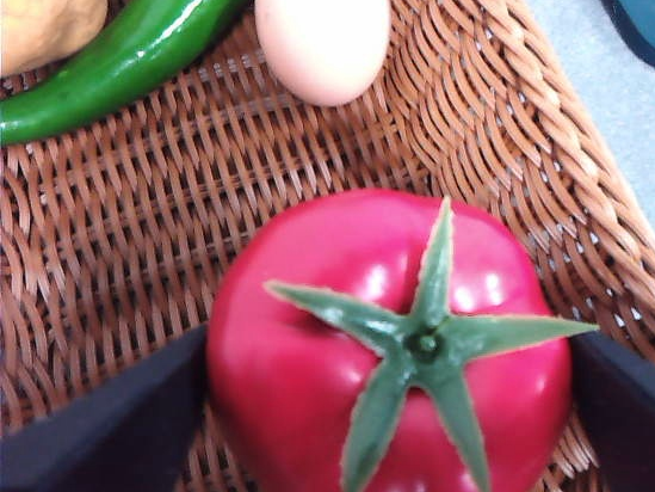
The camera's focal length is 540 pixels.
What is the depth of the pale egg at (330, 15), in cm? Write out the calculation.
Real size ~ 4.3 cm
Edge pixels: (254, 15), (390, 15)
Size in the image = 390 - 254 = 136 px
Depth = focal length * real size / size in the image = 540 * 4.3 / 136 = 17.1 cm
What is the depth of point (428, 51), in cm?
17.2
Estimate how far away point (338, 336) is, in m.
0.096
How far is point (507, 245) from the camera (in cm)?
11.3
